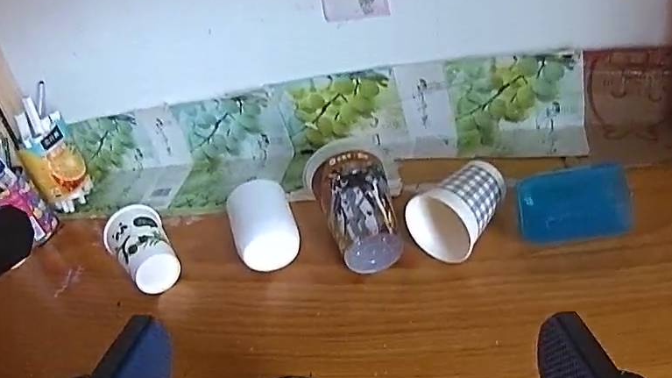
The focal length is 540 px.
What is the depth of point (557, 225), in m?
0.46
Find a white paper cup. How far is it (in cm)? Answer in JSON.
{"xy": [137, 240], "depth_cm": 54.2}
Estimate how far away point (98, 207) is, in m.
0.72
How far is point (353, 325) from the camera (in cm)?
46.5
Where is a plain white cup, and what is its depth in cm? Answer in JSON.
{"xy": [258, 209], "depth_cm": 54.5}
